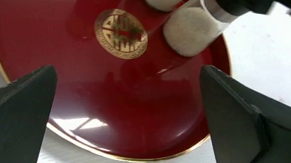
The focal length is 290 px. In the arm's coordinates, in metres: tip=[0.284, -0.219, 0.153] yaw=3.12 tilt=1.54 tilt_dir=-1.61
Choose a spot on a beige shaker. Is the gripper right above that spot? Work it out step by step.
Beige shaker: pixel (194, 27)
Where the gripper would land: (50, 146)
Offset right in the image ≈ 0.129 m
Offset up in the image ≈ 0.141 m
Image right, in the arm's axes = (cos(yaw), sin(yaw)) = (cos(3.12), sin(3.12)) = (-1.000, 0.022)
Image up, in the arm's axes = (-sin(yaw), cos(yaw)) = (-0.022, -1.000)
Move = offset right × image right + offset up × image up = 0.129 × (-1.000, 0.022) + 0.141 × (-0.022, -1.000) = (-0.132, -0.138) m
Goal = tip + move = (0.284, -0.219) + (-0.132, -0.138) = (0.152, -0.357) m
Length of the move = √((-0.132)² + (-0.138)²) = 0.191 m
Lined up (within 0.02 m)? 0.191 ≥ 0.02, so no
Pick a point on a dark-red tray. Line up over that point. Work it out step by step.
Dark-red tray: pixel (30, 18)
Where the gripper would land: (50, 146)
Offset right in the image ≈ -0.046 m
Offset up in the image ≈ 0.122 m
Image right, in the arm's axes = (cos(yaw), sin(yaw)) = (cos(3.12), sin(3.12)) = (-1.000, 0.022)
Image up, in the arm's axes = (-sin(yaw), cos(yaw)) = (-0.022, -1.000)
Move = offset right × image right + offset up × image up = -0.046 × (-1.000, 0.022) + 0.122 × (-0.022, -1.000) = (0.043, -0.123) m
Goal = tip + move = (0.284, -0.219) + (0.043, -0.123) = (0.327, -0.342) m
Length of the move = √(0.043² + (-0.123)²) = 0.130 m
Lined up before moving (within 0.02 m)? 0.130 ≥ 0.02, so no
